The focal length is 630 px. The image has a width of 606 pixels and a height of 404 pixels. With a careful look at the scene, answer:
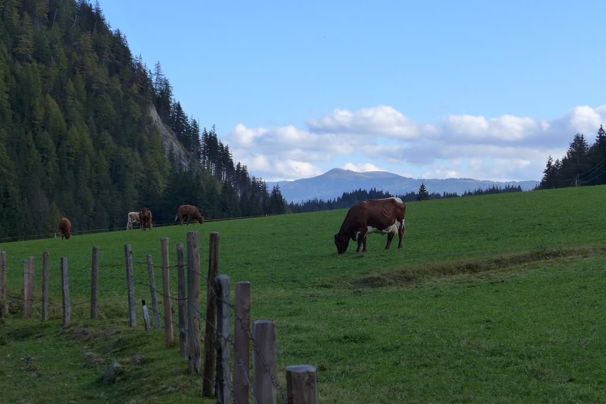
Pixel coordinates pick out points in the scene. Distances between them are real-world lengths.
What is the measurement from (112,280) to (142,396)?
56.7 ft

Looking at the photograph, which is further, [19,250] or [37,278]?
[19,250]

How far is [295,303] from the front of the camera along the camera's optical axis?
62.4ft

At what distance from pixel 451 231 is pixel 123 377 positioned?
27.5 meters

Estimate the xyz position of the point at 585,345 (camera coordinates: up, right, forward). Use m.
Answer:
(-2.41, 4.76, 10.55)

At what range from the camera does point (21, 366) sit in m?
13.3

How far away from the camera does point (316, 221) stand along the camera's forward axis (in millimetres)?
51938

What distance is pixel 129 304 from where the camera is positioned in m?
15.1

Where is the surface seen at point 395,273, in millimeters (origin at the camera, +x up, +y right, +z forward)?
(-2641, 3430, 23188)

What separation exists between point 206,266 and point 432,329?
17.6 m

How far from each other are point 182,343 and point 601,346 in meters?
7.18

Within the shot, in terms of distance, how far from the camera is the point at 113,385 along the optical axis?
1098cm

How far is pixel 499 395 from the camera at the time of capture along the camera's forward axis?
855 centimetres

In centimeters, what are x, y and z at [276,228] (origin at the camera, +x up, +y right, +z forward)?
(-204, -204, 4847)

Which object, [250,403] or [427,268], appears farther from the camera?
[427,268]

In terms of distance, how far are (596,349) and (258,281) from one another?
15.3 metres

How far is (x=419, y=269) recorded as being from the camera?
77.9ft

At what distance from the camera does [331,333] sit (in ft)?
43.9

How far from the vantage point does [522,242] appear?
95.1ft

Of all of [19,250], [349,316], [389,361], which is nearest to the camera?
[389,361]

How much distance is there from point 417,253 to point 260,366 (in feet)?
76.9

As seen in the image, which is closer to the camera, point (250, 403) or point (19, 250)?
point (250, 403)

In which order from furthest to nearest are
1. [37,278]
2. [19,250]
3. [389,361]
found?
1. [19,250]
2. [37,278]
3. [389,361]
